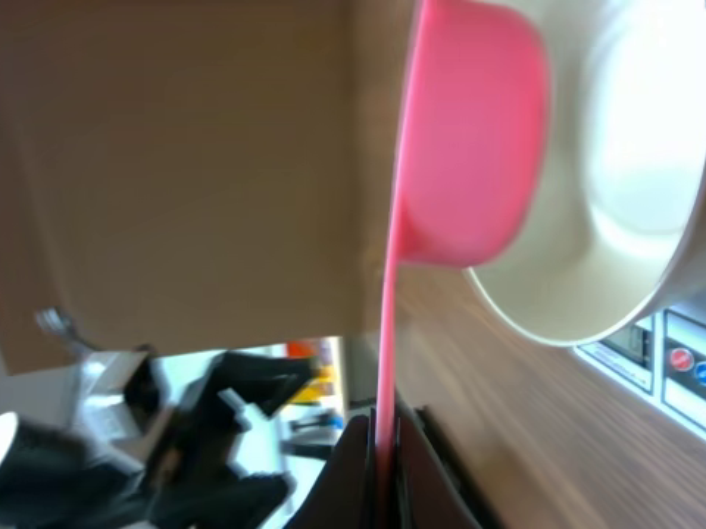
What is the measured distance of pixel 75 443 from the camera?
0.344 m

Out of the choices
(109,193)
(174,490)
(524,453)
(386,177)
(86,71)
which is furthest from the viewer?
(109,193)

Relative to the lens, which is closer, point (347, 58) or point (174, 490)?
point (174, 490)

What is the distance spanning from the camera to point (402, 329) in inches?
30.16

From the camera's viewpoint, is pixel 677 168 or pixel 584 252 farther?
pixel 584 252

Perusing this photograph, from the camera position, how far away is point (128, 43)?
0.844m

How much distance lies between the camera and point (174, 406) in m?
0.349

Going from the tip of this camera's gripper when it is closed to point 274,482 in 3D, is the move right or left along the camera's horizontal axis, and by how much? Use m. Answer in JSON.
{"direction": "left", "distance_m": 0.051}

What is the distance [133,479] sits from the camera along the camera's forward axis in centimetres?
32.1

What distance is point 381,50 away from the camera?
68.9 centimetres

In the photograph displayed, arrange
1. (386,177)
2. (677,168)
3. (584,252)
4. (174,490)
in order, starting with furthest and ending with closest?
1. (386,177)
2. (174,490)
3. (584,252)
4. (677,168)

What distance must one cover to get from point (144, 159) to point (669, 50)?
0.901 metres

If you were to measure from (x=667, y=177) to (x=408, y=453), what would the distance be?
0.582ft

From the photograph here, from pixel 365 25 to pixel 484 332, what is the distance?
0.549 m

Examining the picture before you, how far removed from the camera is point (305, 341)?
3.619ft

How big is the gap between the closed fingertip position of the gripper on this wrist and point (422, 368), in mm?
608

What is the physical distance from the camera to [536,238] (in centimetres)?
24.3

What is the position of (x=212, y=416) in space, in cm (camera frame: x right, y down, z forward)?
(-10.2, 11.2, 35.7)

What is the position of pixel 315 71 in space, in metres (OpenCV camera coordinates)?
(-0.069, -0.367, 0.908)

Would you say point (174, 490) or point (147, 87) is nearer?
point (174, 490)

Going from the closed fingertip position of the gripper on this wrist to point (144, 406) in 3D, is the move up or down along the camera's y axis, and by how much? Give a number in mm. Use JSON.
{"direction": "down", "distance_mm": 56}

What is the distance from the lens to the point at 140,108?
882mm

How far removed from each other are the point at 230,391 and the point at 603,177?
11.75 inches

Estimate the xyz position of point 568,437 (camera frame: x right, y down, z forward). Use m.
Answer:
(0.162, 0.130, 0.347)

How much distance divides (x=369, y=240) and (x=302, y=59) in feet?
1.185

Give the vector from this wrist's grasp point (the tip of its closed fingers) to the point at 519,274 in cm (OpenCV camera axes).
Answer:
(7.7, -3.0, 13.9)

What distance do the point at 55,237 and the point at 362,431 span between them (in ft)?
3.372
